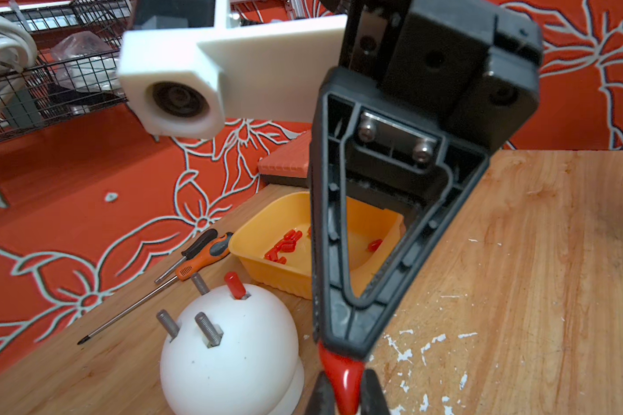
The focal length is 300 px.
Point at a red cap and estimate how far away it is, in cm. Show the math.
Pixel: (345, 370)
Edge pixels: (330, 381), (364, 369)
Span in the image = √((364 - 330)² + (381 - 369)²) = 36 px
Real span ≈ 1.1 cm
Depth = focal length · real span / span in the image = 300 · 1.1 / 36 = 9.2 cm
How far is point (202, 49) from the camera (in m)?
0.10
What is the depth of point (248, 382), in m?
0.23
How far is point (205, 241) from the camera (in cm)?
57.0
